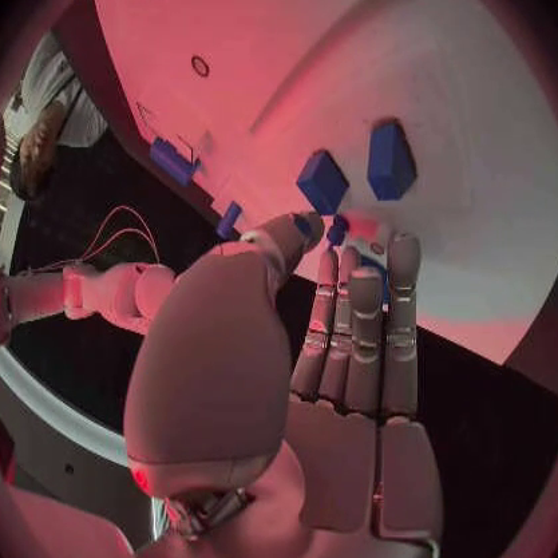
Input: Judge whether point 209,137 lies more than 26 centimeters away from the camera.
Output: No
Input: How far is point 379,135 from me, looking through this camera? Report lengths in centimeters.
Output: Roughly 5.3 centimeters from the viewpoint.
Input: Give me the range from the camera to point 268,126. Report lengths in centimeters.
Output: That's 9.6 centimeters.
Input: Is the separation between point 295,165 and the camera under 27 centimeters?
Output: Yes
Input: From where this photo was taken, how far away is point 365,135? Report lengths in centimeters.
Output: About 6.2 centimeters from the camera.
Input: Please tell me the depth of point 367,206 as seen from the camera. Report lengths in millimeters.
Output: Approximately 100 millimeters.
